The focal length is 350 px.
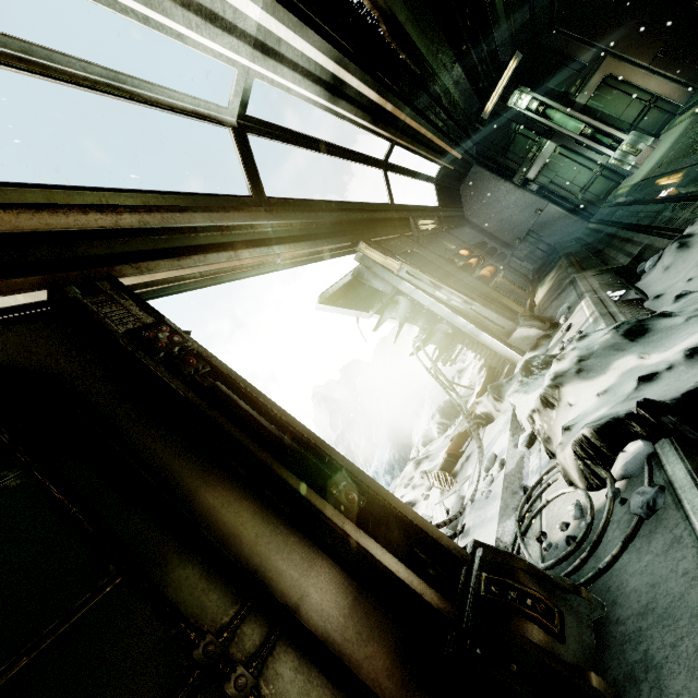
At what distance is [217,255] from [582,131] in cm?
1165

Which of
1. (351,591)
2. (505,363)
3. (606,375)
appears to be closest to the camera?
(351,591)

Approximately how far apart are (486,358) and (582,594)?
4130mm

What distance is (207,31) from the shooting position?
2486mm

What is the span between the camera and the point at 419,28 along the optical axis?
5.70 m

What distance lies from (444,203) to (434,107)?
3.04 meters

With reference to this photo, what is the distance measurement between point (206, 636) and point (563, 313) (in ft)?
15.2

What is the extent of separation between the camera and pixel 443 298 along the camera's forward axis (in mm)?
4570

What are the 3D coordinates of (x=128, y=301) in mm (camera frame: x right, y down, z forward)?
(-1188, -255, 1878)

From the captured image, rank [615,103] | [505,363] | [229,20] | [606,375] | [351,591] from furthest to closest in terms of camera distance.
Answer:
[615,103] → [505,363] → [229,20] → [606,375] → [351,591]

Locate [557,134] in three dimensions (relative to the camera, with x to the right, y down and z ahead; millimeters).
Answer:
(6213, -6376, 10383)

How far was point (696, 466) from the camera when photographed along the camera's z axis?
1.32m

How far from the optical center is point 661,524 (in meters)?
1.26

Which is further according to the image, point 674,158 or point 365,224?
point 674,158

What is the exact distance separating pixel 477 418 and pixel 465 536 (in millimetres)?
1762

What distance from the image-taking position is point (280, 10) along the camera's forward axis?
112 inches

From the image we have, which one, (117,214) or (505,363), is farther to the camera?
(505,363)

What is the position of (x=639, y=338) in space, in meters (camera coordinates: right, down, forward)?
(1.77, -0.06, 2.13)

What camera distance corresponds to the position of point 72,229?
6.31 ft

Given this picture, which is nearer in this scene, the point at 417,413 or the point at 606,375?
the point at 606,375

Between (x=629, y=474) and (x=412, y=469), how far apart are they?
547 centimetres

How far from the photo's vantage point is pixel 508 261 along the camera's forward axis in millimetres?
9977

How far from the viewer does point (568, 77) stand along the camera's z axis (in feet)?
32.4
